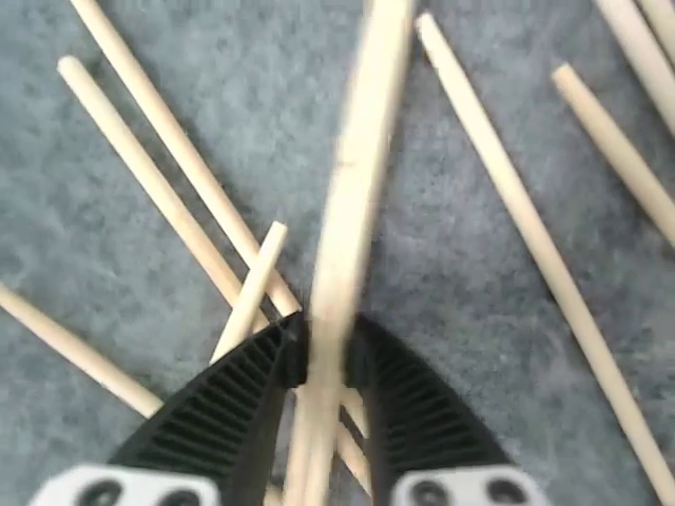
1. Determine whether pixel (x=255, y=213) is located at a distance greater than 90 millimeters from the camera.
Yes
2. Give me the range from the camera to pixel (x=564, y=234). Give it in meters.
0.139 meters
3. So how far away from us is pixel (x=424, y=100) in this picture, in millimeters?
137 millimeters
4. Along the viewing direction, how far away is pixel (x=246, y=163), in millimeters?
145 millimeters
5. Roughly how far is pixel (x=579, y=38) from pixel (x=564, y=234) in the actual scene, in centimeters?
5.4 centimeters
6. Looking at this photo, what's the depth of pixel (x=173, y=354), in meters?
0.155 meters
